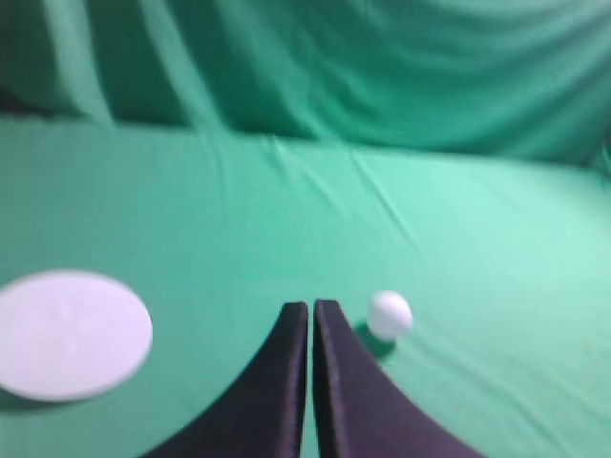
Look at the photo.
- Depth of the flat white plate at (69, 334) from the viewer (cm)?
- 34.7 cm
- Which would the camera see as farther away: the spot at pixel (375, 102) or the ball at (390, 314)?
- the spot at pixel (375, 102)
- Find the depth of the spot at pixel (59, 258). (Unit: cm)
- 42.2 cm
- Would you say the spot at pixel (465, 78) lies more than 40 cm from where the camera is? Answer yes or no.
- yes
